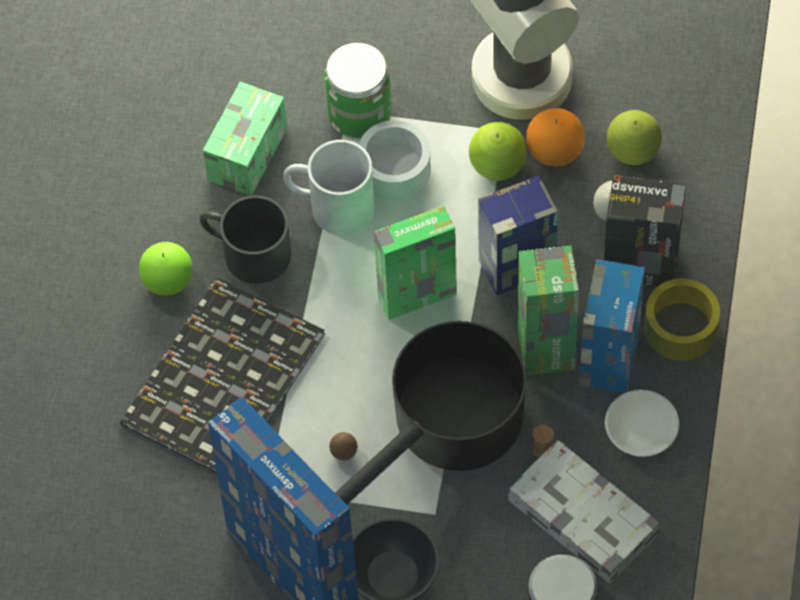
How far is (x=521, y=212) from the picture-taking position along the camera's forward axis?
396.8cm

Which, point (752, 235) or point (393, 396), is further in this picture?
point (752, 235)

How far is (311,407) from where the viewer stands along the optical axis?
4022mm

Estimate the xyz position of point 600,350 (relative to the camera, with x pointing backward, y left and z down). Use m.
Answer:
(-3.931, -0.254, 0.064)

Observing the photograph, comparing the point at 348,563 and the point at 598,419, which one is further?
the point at 598,419

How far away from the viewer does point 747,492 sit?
15.501 feet

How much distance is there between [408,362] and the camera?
3990mm

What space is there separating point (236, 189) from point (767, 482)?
3.432 feet

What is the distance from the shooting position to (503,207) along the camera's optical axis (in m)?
3.972

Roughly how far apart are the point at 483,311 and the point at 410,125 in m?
0.280

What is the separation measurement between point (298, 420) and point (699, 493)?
1.717 ft

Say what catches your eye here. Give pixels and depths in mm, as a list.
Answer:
- cylinder [541, 440]: 3944 mm
- box [547, 310]: 3889 mm

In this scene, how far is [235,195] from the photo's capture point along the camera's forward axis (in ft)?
13.715

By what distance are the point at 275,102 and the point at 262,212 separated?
154 mm

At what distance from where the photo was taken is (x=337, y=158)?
4128 mm

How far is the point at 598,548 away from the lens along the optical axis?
3876 mm

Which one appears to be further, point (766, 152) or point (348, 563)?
point (766, 152)

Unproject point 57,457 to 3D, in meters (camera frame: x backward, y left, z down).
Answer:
(-3.997, 0.440, 0.203)
